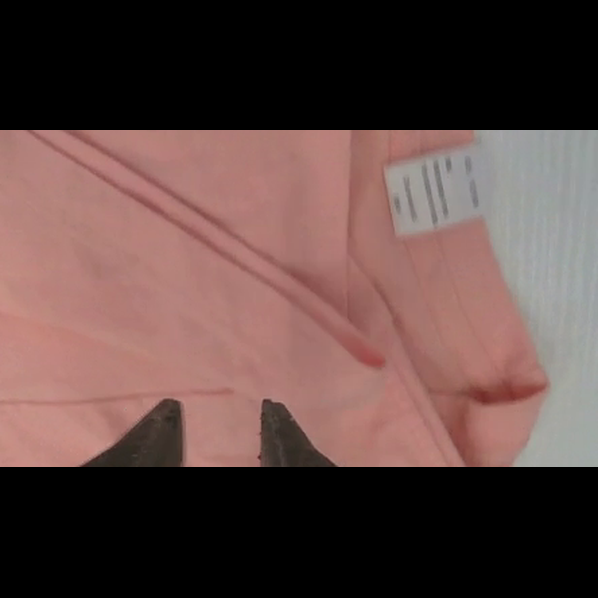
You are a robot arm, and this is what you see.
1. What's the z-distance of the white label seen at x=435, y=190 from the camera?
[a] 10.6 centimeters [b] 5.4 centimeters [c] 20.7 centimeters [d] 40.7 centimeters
c
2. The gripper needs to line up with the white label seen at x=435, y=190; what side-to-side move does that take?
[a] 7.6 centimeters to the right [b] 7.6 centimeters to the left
a
